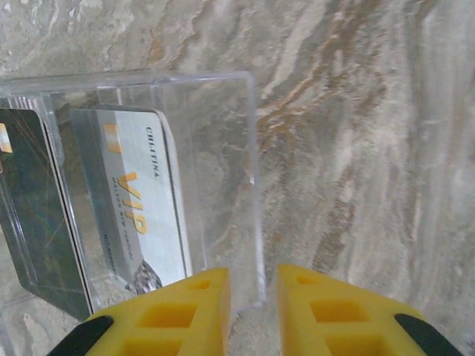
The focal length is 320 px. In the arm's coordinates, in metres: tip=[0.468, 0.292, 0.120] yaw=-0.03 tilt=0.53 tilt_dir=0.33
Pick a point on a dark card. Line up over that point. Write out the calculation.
Dark card: at (26, 216)
Going straight down, the gripper lands at: (166, 183)
Offset right in the image ≈ -0.061 m
Offset up in the image ≈ 0.006 m, after correcting for the viewing angle (in raw pixels, the point is below the landing spot)
Image right, in the arm's axes = (cos(yaw), sin(yaw)) = (cos(-0.03), sin(-0.03)) = (1.000, -0.030)
Image up, in the arm's axes = (-sin(yaw), cos(yaw)) = (0.030, 1.000)
Move = offset right × image right + offset up × image up = -0.061 × (1.000, -0.030) + 0.006 × (0.030, 1.000) = (-0.061, 0.008) m
Target = tip + move = (0.468, 0.292) + (-0.061, 0.008) = (0.407, 0.300) m
Distance to move = √((-0.061)² + 0.008²) = 0.062 m
Already lined up (within 0.02 m)? 0.062 ≥ 0.02, so no
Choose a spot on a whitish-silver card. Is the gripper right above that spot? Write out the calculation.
Whitish-silver card: at (138, 199)
Going straight down, the gripper lands at: (166, 183)
Offset right in the image ≈ -0.022 m
Offset up in the image ≈ 0.013 m, after correcting for the viewing angle (in raw pixels, the point is below the landing spot)
Image right, in the arm's axes = (cos(yaw), sin(yaw)) = (cos(-0.03), sin(-0.03)) = (1.000, -0.030)
Image up, in the arm's axes = (-sin(yaw), cos(yaw)) = (0.030, 1.000)
Move = offset right × image right + offset up × image up = -0.022 × (1.000, -0.030) + 0.013 × (0.030, 1.000) = (-0.022, 0.014) m
Target = tip + move = (0.468, 0.292) + (-0.022, 0.014) = (0.446, 0.306) m
Distance to move = √((-0.022)² + 0.014²) = 0.026 m
Lined up (within 0.02 m)? 0.026 ≥ 0.02, so no
